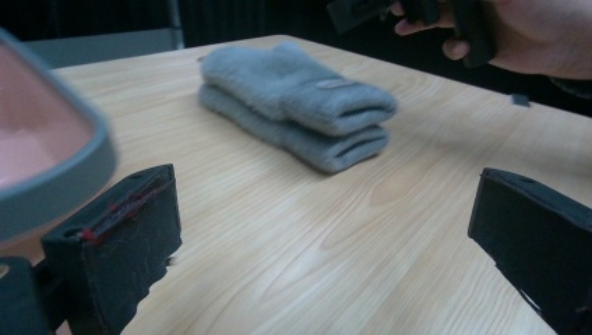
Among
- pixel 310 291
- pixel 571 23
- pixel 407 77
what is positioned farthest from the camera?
pixel 407 77

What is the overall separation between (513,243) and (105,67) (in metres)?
0.54

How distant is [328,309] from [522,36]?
25.9 centimetres

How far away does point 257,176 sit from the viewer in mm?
248

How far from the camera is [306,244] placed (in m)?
0.19

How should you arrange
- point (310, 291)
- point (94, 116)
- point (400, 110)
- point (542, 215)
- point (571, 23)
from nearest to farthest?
point (542, 215), point (94, 116), point (310, 291), point (571, 23), point (400, 110)

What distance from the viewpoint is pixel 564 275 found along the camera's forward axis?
63mm

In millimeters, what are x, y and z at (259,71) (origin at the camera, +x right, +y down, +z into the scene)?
(-37, -94, 298)

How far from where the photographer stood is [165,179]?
0.265 feet

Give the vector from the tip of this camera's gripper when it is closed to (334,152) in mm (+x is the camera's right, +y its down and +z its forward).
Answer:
(21, -19, 127)

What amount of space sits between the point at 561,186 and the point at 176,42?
6.024 feet

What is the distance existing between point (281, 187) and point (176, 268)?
0.10m

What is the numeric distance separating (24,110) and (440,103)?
45.7 cm

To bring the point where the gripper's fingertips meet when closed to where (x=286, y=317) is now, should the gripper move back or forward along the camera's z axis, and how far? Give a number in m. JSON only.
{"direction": "forward", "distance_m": 0.039}

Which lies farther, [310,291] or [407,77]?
[407,77]

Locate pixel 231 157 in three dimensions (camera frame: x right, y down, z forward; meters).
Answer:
(-0.058, -0.010, 0.271)

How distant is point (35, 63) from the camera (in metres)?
0.18

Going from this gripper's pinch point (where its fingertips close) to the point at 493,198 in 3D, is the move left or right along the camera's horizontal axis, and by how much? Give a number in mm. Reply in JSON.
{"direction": "right", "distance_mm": 43}

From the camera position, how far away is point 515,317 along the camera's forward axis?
0.16 metres

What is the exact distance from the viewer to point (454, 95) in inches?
17.25

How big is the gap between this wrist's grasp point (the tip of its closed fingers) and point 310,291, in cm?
7.9

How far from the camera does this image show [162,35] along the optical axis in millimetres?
1646

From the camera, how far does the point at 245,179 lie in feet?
0.80

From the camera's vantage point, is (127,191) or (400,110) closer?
(127,191)

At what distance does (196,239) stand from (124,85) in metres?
0.30

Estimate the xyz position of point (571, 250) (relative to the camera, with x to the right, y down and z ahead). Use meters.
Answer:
(0.056, 0.017, 0.061)

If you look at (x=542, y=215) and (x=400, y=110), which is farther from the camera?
(x=400, y=110)
